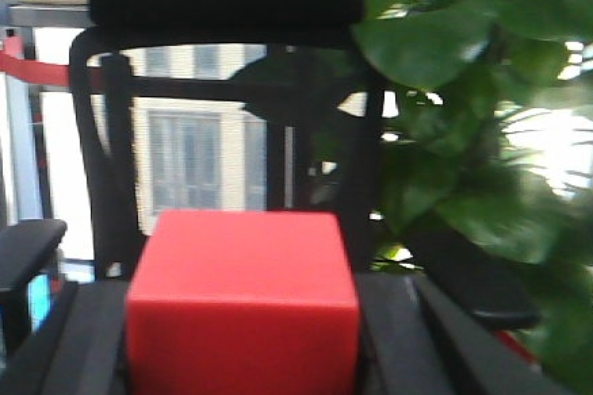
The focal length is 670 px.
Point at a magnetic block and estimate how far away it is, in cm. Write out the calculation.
Location: (241, 345)
Endpoints: (126, 348), (358, 348)
Size in pixels = 358 − 126 = 232 px
Physical size ≈ 3.0 cm
Depth = focal length × physical size / size in pixels = 670 × 3.0 / 232 = 8.7 cm
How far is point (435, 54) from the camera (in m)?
0.901
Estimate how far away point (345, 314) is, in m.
0.085
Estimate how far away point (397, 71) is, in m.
0.905
